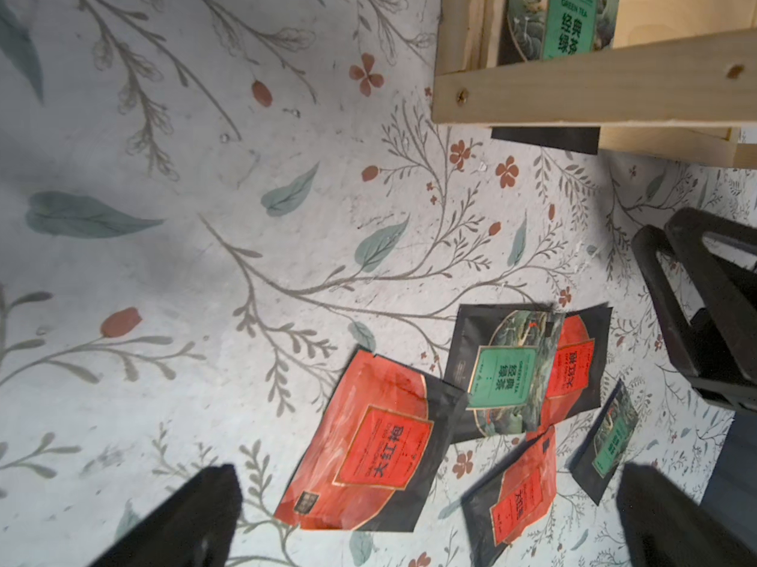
lateral offset of the orange-red-fronted packet located at <361, 480> from the gripper fingers?
left 31 mm
how much further forward from the fingertips to the orange-red-fronted packet located at <361, 480>
70 mm
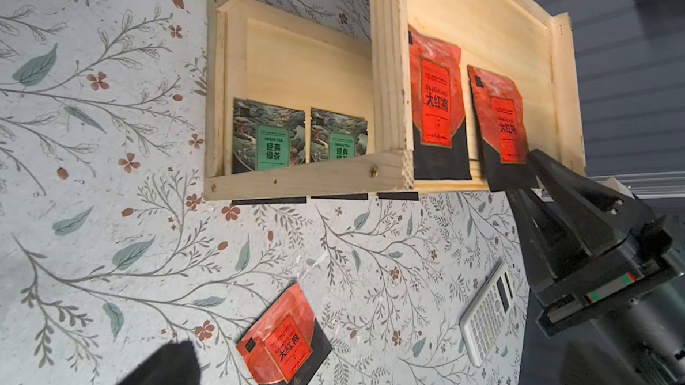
lateral offset of the end red tea bag located at <285, 347> from the gripper fingers?
left 88 mm
how much further forward from the fingertips to the end red tea bag located at <285, 347>
192 mm
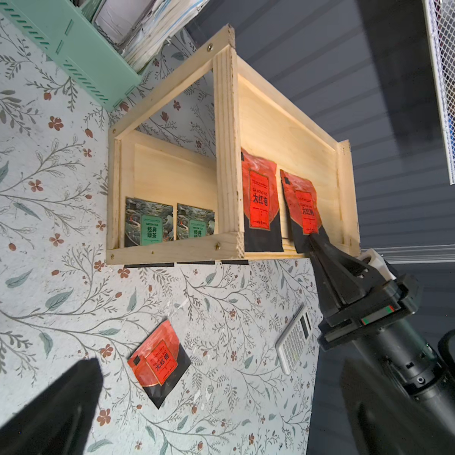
lateral offset of the mint-green file organizer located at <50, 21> from the gripper fingers?
left 185 mm
how much further forward from the fingertips to the end red tea bag located at <159, 362>
190 mm
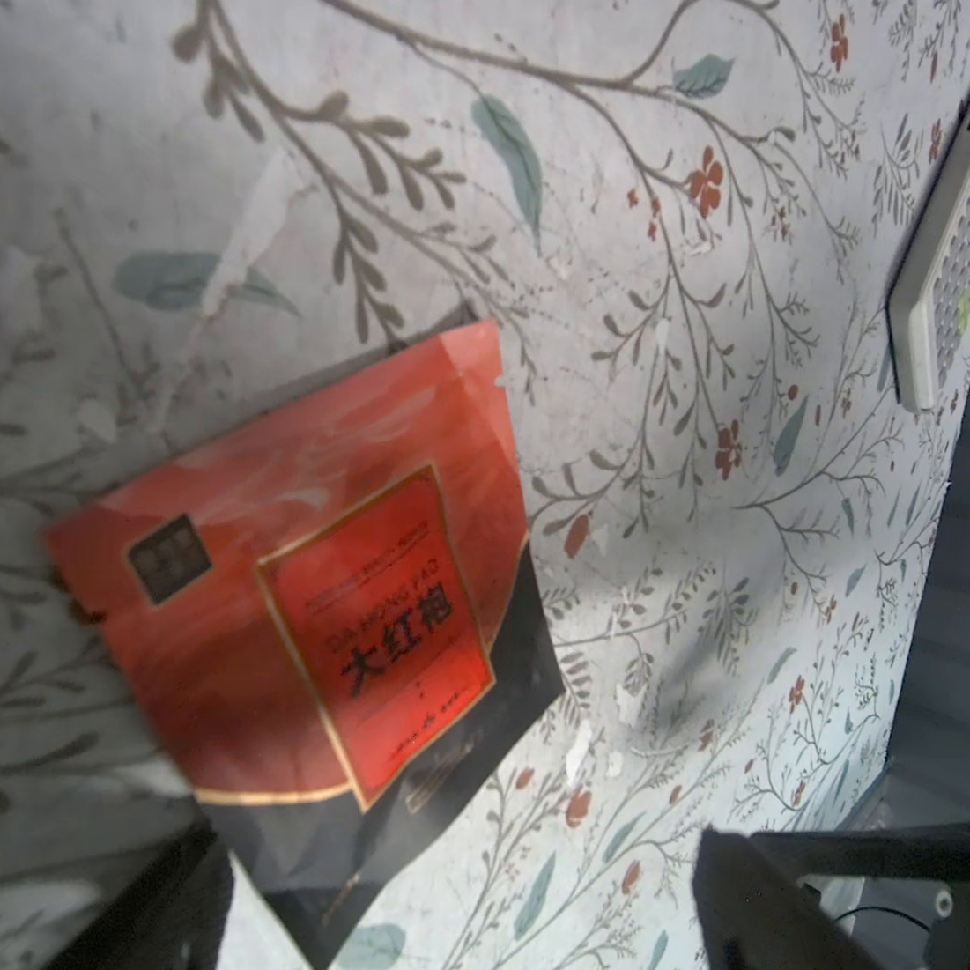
lateral offset of the end red tea bag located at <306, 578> from the gripper fingers?
left 24 mm
how much further forward from the fingertips to the end red tea bag
19 mm
